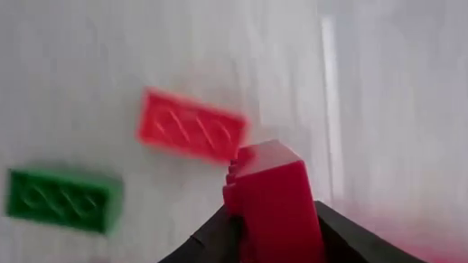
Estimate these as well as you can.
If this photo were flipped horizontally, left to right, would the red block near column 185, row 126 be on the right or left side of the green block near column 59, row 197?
left

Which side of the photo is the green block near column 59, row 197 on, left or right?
left

